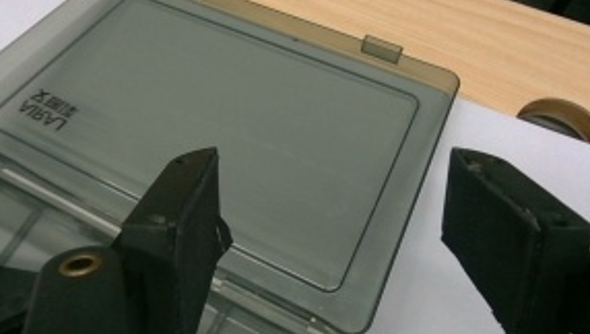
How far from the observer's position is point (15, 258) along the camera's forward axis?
192 mm

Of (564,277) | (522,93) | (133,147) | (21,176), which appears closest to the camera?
(564,277)

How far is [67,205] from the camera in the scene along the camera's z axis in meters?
0.19

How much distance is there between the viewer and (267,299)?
0.15m

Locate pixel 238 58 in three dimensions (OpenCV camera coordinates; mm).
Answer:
(-29, -56, 231)

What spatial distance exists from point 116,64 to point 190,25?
4.4cm

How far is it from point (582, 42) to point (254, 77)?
19.7 cm

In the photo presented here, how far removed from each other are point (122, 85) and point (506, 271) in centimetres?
20.1

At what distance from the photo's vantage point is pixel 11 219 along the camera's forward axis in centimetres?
19.9

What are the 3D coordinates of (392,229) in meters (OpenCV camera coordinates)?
(0.040, 0.026, 0.185)

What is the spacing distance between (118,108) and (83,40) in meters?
0.05

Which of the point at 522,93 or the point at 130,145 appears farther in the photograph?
the point at 522,93

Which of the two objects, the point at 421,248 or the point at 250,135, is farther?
the point at 250,135

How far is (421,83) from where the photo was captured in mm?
213

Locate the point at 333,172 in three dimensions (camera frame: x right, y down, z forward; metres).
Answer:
(0.017, 0.002, 0.206)

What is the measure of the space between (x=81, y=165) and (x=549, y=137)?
21.8 centimetres

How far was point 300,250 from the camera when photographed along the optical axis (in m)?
0.19

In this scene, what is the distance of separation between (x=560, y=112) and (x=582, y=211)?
0.07 m

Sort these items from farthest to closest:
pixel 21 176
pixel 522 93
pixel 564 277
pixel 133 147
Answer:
1. pixel 522 93
2. pixel 133 147
3. pixel 21 176
4. pixel 564 277

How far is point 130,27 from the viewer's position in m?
0.24

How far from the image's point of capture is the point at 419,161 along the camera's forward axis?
8.00 inches

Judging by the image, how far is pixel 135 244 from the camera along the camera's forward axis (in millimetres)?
69

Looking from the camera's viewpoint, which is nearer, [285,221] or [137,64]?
[285,221]
